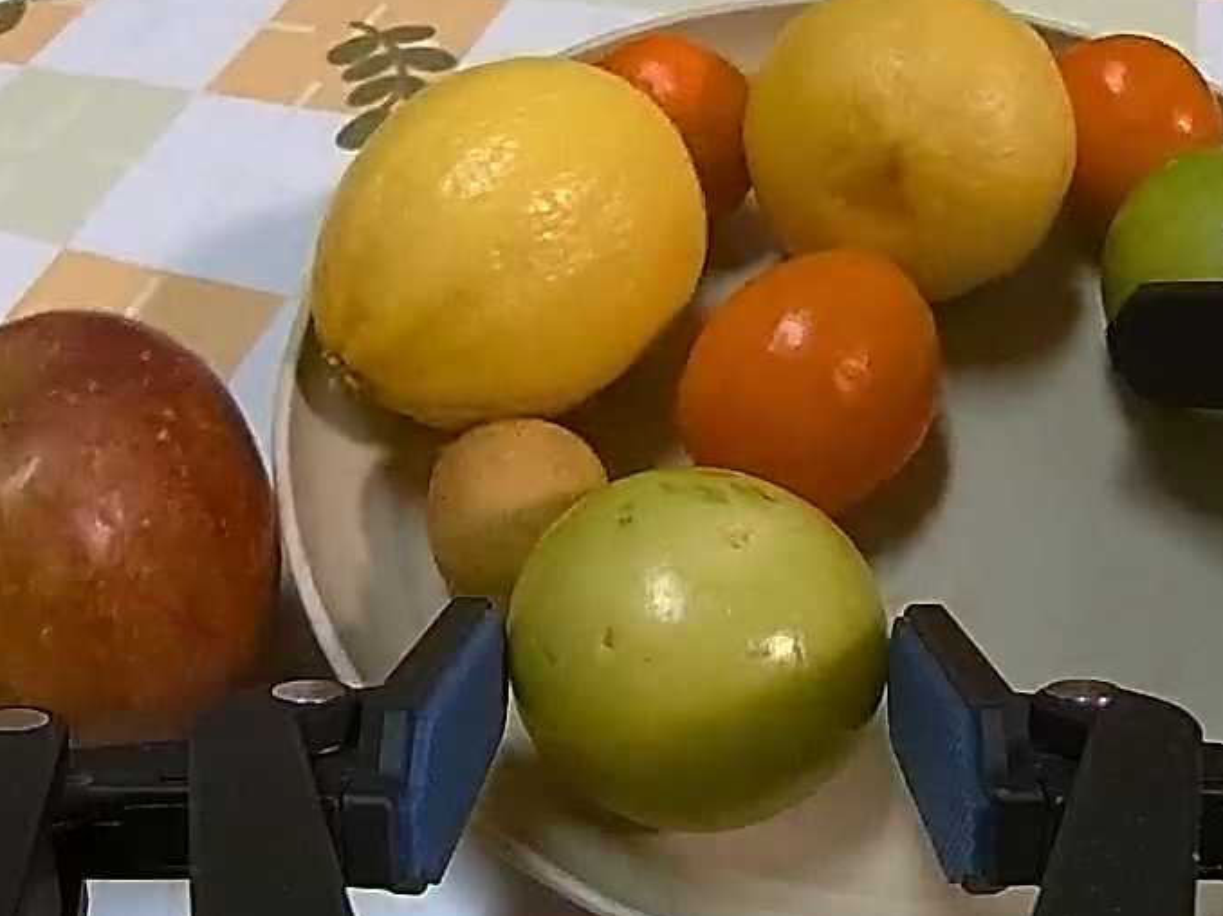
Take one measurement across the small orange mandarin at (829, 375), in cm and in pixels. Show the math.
Actual size ≈ 3.7 cm
Edges: (702, 328), (935, 415)
Size in pixels = √((935 − 702)² + (415 − 328)²) = 249 px
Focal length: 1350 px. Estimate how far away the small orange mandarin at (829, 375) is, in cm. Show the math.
Depth = focal length × actual size / size in pixels = 1350 × 3.7 / 249 = 20.1 cm
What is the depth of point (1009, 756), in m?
0.11
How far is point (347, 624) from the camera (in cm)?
17.3
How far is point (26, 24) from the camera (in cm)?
32.1
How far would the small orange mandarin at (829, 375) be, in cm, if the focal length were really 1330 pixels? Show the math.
Depth = focal length × actual size / size in pixels = 1330 × 3.7 / 249 = 19.8 cm
